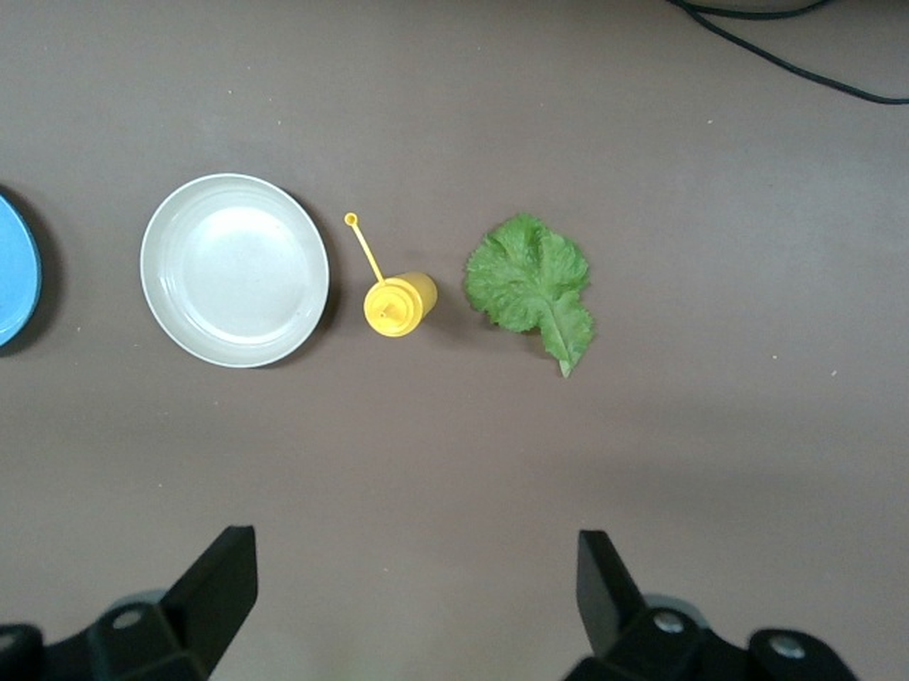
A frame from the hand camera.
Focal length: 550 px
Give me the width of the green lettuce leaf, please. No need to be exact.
Just about 144mm.
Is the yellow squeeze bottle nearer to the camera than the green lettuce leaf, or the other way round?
The yellow squeeze bottle is nearer.
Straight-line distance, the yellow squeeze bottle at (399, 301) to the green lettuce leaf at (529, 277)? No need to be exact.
177mm
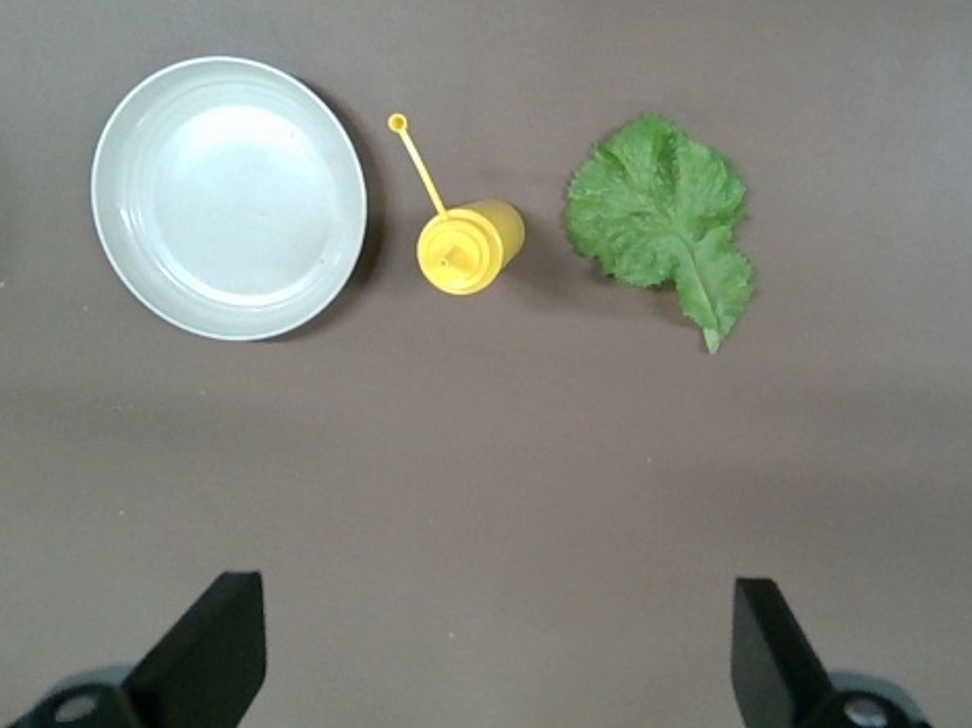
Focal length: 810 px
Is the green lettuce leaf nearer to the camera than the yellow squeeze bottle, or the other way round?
The yellow squeeze bottle is nearer.
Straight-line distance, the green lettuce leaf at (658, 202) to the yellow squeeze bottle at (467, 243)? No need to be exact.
178mm
